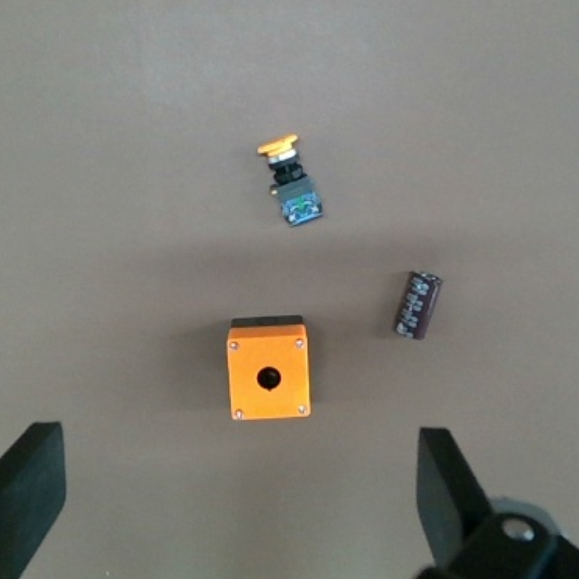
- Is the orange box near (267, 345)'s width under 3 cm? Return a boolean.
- false
